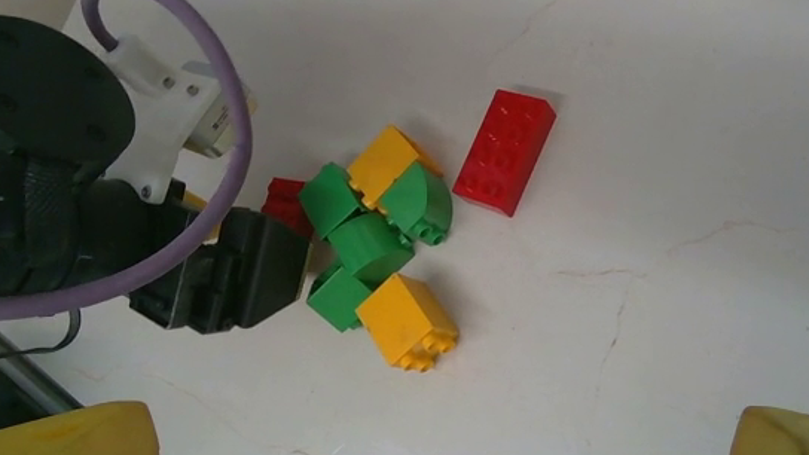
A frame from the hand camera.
Q1. Looking down the gripper's axis, how far ahead of the tips is the red rectangular plastic brick near (516, 127)?
[A] 232 mm [B] 435 mm
A1. A

Q2. Is the red rectangular plastic brick near (516, 127) positioned to the left or right of the gripper in this frame?
[A] right [B] left
A2. A

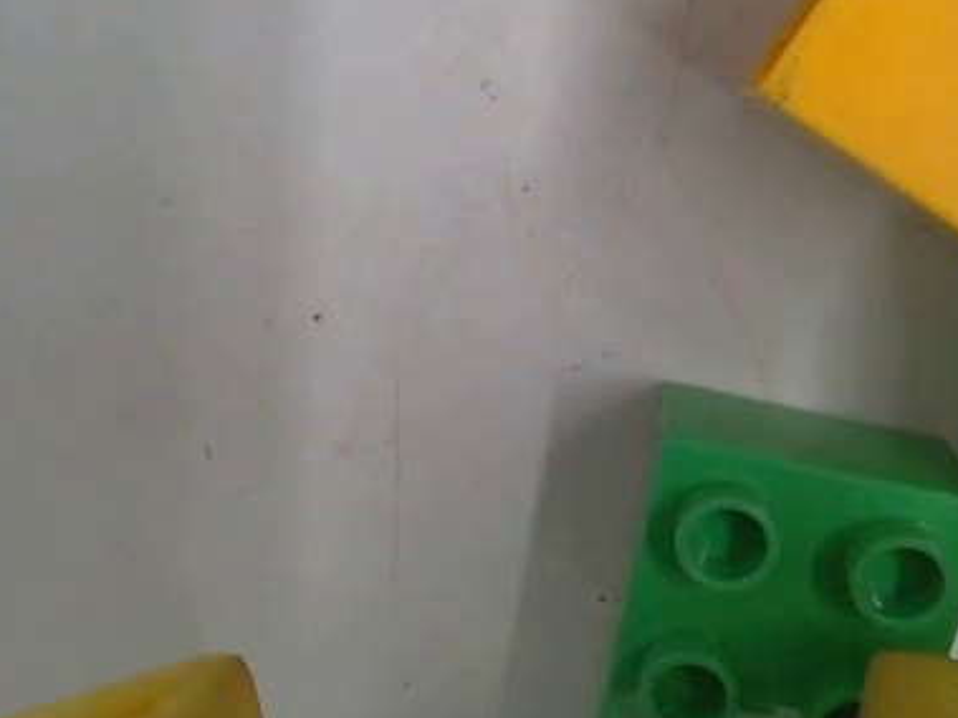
Q3. Looking down the gripper's axis, how far ahead of the tips is the green brick near (812, 542)? No need to be exact.
A3. 7 mm

Q4. Is the green brick near (812, 542) positioned to the left or right of the gripper in this frame?
[A] right [B] left
A4. A

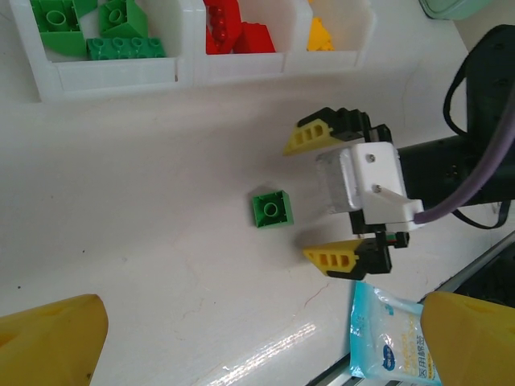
Q5. Looking down the gripper's axis, how far ahead of the tips is the green lego near (272, 208)?
[A] 100 mm [B] 414 mm [C] 844 mm [D] 203 mm
A5. D

Q6. Is the green lego near (272, 208) positioned to the left or right of the gripper in this frame?
[A] right [B] left
A6. A

